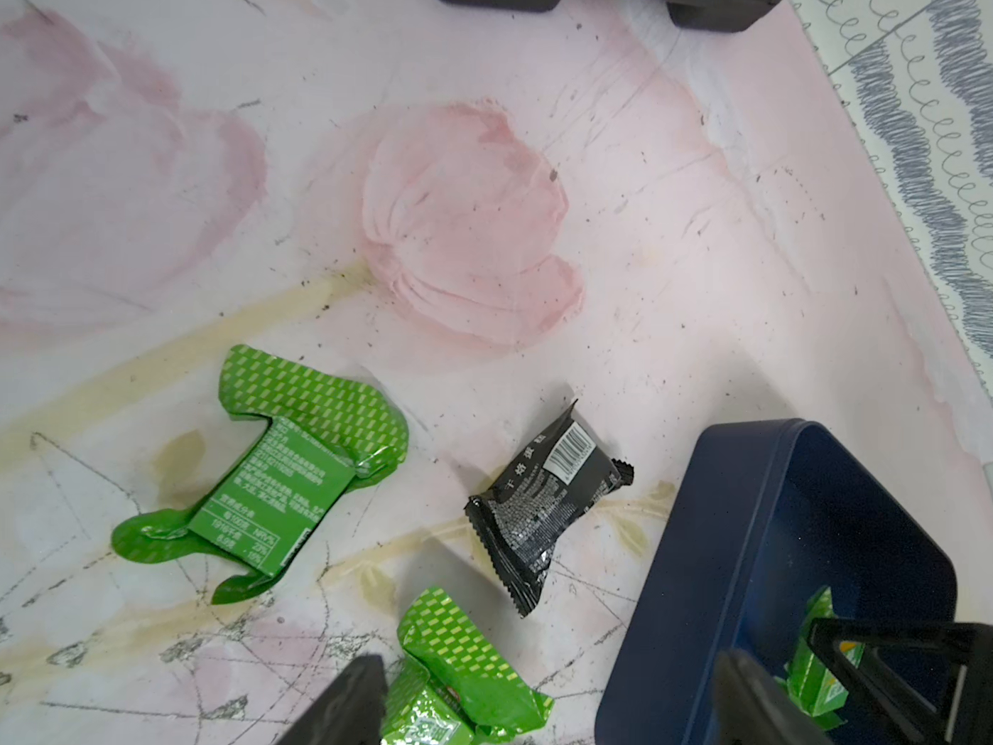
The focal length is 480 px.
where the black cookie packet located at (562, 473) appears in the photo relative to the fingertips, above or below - above
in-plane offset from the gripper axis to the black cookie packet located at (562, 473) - 0.2 inches to the right, 1.1 inches down
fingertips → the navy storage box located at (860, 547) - 13.2 inches
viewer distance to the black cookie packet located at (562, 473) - 8.1 inches
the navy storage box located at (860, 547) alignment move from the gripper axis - 8.8 inches to the right, 5.9 inches down
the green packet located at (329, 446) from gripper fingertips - 4.7 inches
